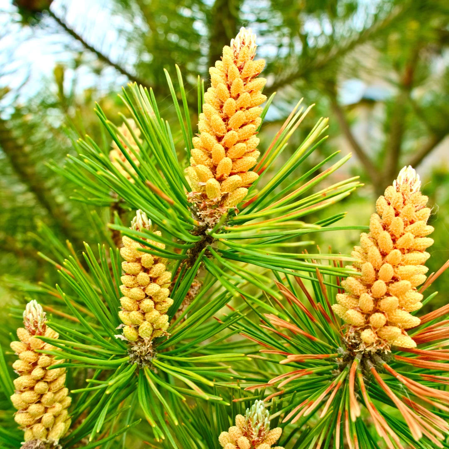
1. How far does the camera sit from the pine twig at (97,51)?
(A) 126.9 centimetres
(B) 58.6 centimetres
(B) 58.6 centimetres
